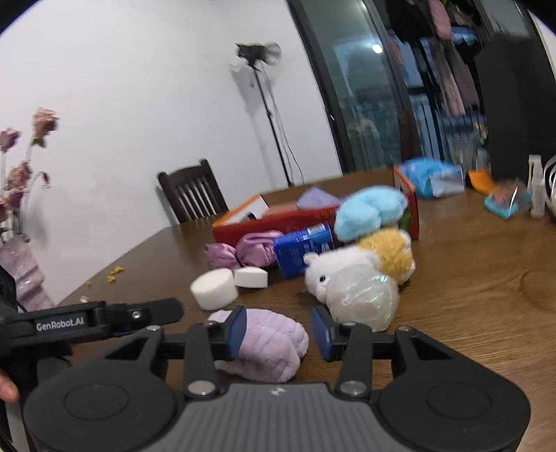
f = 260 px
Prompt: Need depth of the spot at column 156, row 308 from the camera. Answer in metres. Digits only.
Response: 0.158

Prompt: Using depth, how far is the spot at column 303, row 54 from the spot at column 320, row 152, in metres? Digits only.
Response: 0.829

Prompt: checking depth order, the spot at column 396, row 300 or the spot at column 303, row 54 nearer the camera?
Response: spot at column 396, row 300

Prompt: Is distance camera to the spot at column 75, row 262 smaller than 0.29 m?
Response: No.

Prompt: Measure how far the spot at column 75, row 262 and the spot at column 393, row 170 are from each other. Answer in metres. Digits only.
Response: 0.947

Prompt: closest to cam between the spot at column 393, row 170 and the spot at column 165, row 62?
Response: spot at column 393, row 170

